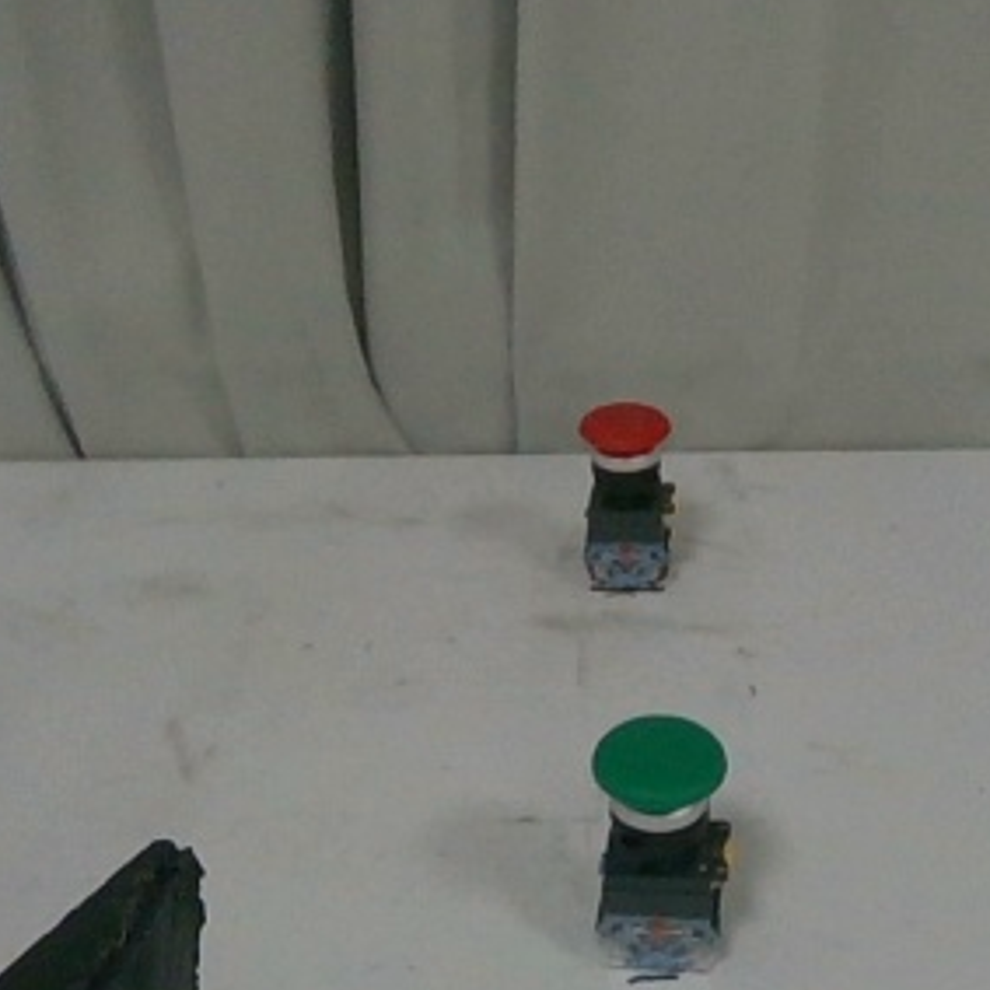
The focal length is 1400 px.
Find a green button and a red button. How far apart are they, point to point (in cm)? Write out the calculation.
Green button: at (655, 764), depth: about 39.5 cm
Red button: at (624, 428), depth: about 57.7 cm
Offset in the image plane: about 10.9 cm
Depth offset = 57.7 - 39.5 = 18.2 cm
Straight-line distance = sqrt(offset in the image plane^2 + depth offset^2) = sqrt(10.9^2 + 18.2^2) = 21.2 cm
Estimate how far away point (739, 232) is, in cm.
63.3
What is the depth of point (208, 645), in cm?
58.1
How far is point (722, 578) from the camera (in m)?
0.616
